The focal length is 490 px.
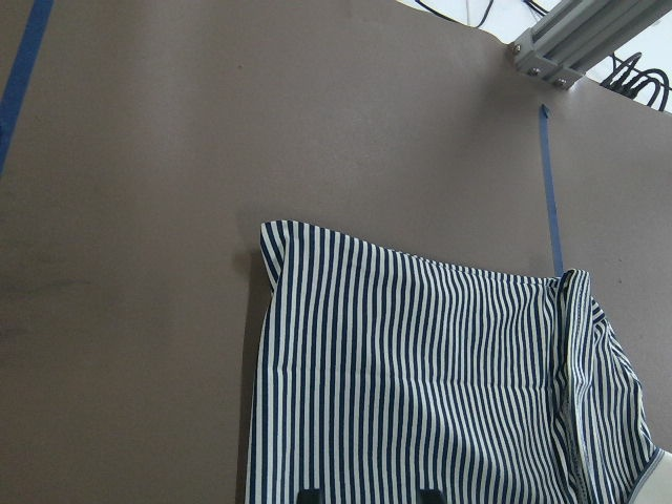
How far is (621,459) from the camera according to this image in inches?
14.64

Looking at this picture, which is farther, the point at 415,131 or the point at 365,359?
the point at 415,131

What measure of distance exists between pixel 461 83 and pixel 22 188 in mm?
340

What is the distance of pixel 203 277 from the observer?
0.939ft

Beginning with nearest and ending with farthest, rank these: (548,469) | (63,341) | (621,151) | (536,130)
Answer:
(63,341) → (548,469) → (536,130) → (621,151)

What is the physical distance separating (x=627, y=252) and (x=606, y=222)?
0.034 metres

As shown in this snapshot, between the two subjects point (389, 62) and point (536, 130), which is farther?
point (536, 130)

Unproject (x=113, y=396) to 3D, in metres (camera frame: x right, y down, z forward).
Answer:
(-0.114, 0.072, 0.249)

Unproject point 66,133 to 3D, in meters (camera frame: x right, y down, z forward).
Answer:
(-0.154, -0.069, 0.278)

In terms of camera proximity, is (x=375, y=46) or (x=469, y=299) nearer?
(x=469, y=299)

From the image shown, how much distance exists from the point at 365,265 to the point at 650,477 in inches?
10.75

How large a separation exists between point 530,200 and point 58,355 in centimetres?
36.3

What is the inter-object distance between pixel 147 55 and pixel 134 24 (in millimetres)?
23

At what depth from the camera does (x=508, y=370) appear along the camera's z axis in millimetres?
356

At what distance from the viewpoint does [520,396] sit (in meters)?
0.351

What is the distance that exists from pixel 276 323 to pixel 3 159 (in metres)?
0.173

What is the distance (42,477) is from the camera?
228mm

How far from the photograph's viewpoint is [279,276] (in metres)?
0.302

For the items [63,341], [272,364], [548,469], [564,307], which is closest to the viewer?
[63,341]

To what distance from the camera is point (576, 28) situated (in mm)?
405

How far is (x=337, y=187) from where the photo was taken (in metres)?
0.343

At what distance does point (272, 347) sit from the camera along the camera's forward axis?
28.9 centimetres

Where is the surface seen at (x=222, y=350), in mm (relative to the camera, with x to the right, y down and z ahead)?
(-65, 54, 278)
